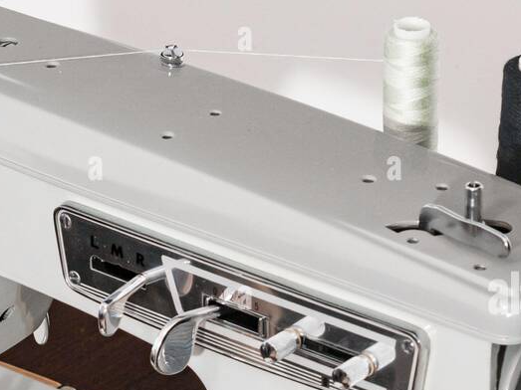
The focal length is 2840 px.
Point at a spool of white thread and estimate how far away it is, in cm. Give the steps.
Position in the image: (411, 81)
Opposite edges: (410, 16), (412, 143)
Size in pixels = sqrt((412 - 410)^2 + (143 - 16)^2) = 127 px
Real size ≈ 5.4 cm
Depth = focal length * real size / size in pixels = 2840 * 5.4 / 127 = 120.8 cm
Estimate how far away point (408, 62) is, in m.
1.195
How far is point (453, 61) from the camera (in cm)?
165.8
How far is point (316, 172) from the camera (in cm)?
117.8
